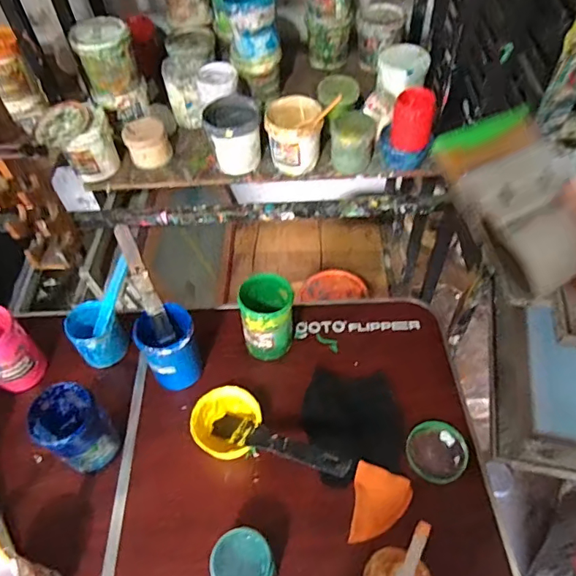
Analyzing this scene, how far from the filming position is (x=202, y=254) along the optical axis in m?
1.527

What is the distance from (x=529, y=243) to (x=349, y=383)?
58.2 centimetres

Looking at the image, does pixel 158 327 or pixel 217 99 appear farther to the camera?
pixel 217 99

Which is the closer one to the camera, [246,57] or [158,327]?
[158,327]

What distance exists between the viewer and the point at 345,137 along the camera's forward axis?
995 mm

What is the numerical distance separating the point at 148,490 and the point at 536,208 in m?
0.707

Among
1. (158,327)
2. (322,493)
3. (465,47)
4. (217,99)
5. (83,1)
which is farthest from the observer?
(83,1)

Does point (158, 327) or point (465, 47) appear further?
point (465, 47)

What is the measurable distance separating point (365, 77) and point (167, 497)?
115.2 centimetres

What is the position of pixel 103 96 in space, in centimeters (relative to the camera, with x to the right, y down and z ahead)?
(-41.1, -42.6, 106.5)

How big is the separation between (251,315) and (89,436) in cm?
31.1

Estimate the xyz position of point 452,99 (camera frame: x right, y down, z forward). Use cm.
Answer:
(35.4, -40.8, 103.3)

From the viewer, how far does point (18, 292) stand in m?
1.685

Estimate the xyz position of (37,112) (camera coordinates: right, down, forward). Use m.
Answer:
(-0.576, -0.405, 1.101)

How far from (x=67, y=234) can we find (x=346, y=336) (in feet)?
2.129

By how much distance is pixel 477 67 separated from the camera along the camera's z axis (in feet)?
3.132

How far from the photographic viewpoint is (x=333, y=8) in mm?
1188

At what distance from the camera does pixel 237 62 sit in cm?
116.3

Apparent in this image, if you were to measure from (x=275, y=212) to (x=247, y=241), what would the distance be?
0.715 m

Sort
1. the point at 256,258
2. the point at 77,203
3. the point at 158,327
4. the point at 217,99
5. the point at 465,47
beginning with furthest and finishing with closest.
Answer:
the point at 77,203 → the point at 256,258 → the point at 217,99 → the point at 465,47 → the point at 158,327

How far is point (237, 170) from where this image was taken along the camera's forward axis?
1060 mm

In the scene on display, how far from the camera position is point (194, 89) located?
1095 millimetres

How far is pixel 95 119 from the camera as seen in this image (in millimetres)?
1027
